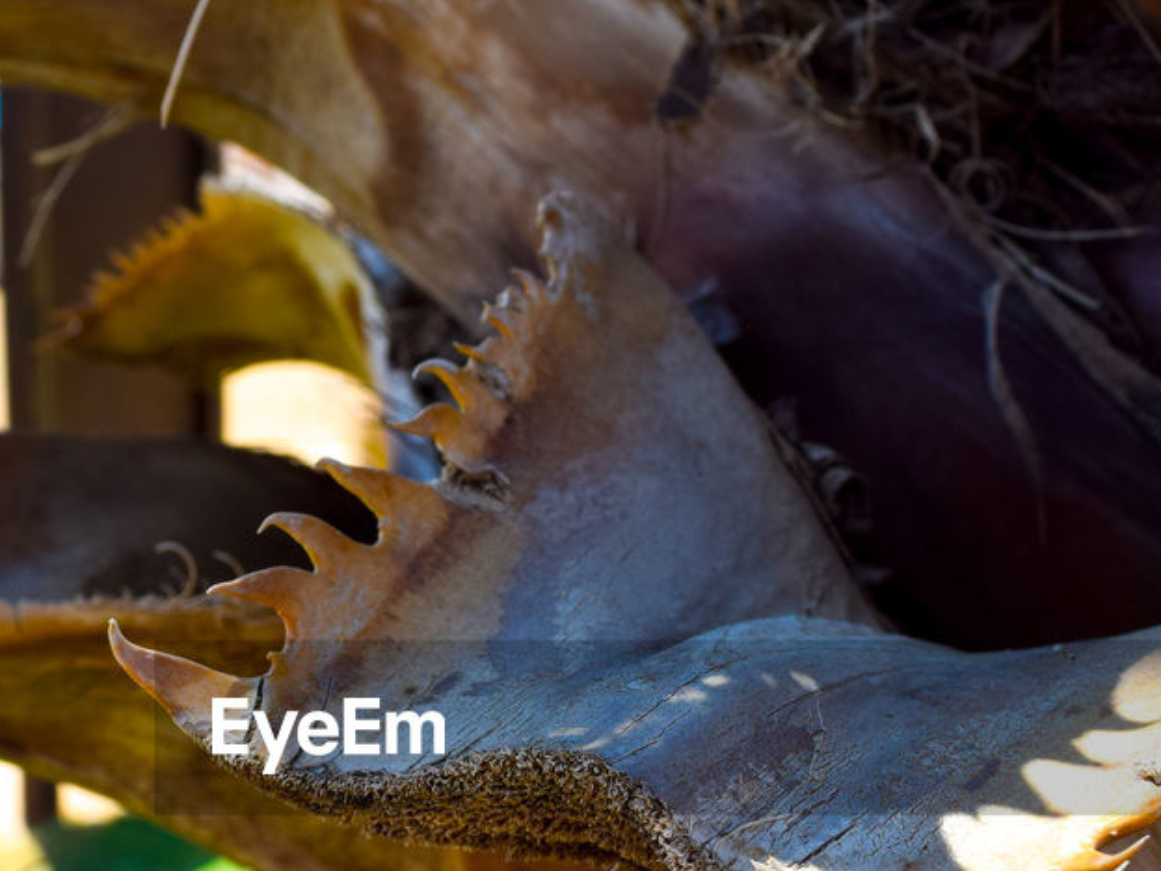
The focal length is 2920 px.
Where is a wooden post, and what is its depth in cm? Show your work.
Pixel: (66, 272)
Opposite edges: (51, 816), (79, 101)
Span in pixels = sqrt((79 - 51)**2 + (816 - 101)**2) = 716 px
Real span ~ 75.0 cm
Depth = focal length * real span / span in pixels = 2920 * 75.0 / 716 = 305.9 cm
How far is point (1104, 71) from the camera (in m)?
1.285
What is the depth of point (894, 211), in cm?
129.2
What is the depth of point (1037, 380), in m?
1.264
